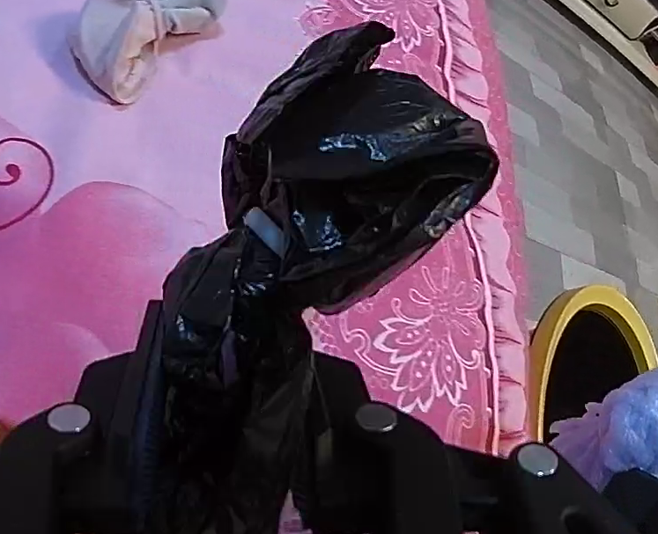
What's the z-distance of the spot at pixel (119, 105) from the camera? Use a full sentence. The distance from the camera to the spot at pixel (119, 105) is 25.4 cm.
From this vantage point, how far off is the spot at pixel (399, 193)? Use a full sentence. In camera coordinates, the spot at pixel (399, 193) has a depth of 8.8 cm.
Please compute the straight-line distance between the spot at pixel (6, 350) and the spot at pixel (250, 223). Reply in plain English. Straight-line distance, the spot at pixel (6, 350) to the spot at pixel (250, 223): 15.2 cm.
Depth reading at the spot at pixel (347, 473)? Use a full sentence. The z-distance from the camera to the spot at pixel (347, 473) is 7.8 cm.
